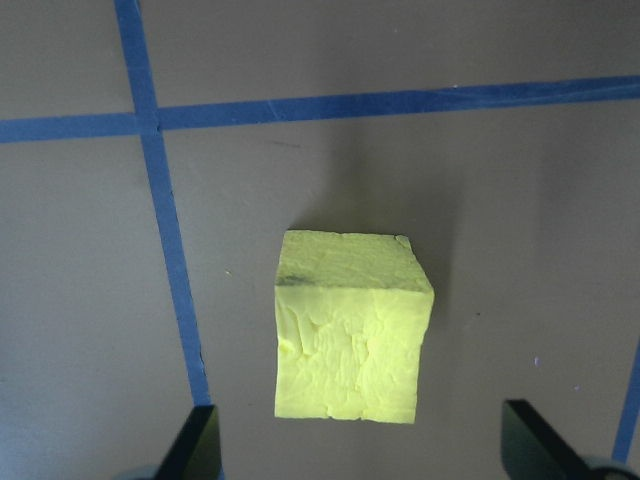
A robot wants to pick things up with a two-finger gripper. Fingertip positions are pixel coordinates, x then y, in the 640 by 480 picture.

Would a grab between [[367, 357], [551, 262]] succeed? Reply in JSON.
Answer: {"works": false, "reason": "finger_hits_object"}

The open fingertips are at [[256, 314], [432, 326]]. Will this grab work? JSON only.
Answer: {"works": true}

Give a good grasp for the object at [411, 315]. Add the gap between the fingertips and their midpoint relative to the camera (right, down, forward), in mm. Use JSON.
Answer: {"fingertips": [[258, 315], [434, 319]], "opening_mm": 78, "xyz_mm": [10, 35, 207]}

